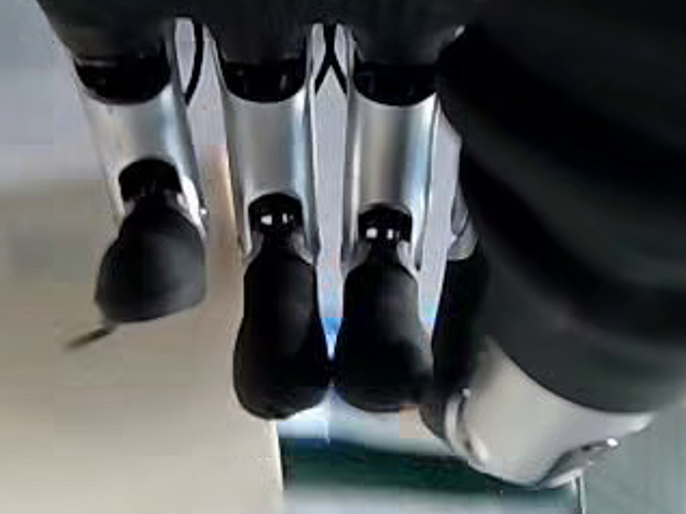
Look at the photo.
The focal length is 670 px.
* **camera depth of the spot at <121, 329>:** 15.7 cm
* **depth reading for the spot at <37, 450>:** 14.6 cm
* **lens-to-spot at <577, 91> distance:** 5.9 cm
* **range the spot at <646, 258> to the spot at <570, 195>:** 1.0 cm
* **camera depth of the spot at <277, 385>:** 12.4 cm
